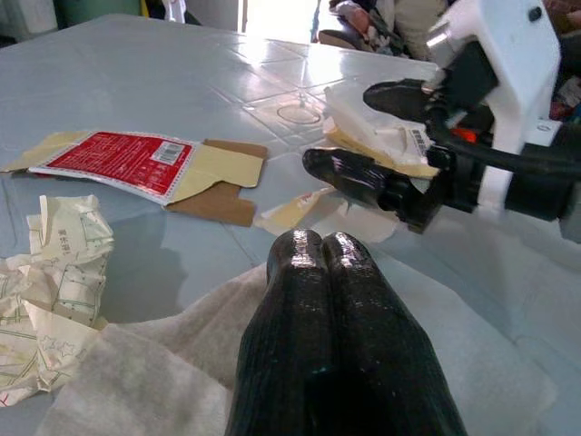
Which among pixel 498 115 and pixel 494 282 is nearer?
pixel 498 115

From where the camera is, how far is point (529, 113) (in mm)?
163

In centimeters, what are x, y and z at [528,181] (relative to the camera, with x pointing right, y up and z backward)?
(11.2, 1.6, -17.5)

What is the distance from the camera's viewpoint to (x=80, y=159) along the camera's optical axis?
0.258m

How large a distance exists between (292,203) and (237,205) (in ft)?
0.127

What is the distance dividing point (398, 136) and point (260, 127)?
146mm

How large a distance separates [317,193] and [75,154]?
0.176 meters

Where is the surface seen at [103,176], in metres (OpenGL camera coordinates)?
(-0.126, 0.026, -0.241)

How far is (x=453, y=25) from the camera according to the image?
0.149m

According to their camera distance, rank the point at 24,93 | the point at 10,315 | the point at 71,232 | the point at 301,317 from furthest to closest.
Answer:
the point at 24,93, the point at 71,232, the point at 10,315, the point at 301,317

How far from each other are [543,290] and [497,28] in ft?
0.556

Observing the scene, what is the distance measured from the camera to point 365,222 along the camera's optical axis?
25.4cm

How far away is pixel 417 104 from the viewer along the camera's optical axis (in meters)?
0.251

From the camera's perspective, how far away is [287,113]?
1.359 ft

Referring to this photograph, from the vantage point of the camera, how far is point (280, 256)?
0.277ft

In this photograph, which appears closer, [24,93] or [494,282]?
[494,282]

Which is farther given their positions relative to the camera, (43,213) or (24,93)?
(24,93)

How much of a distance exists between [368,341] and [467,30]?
141 mm

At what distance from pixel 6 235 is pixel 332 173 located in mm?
195

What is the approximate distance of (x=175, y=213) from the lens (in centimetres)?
24.3

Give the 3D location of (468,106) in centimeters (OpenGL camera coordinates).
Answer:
(7.5, 4.7, -15.8)

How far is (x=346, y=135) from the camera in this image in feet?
1.009

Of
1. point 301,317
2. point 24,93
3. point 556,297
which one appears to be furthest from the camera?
point 24,93
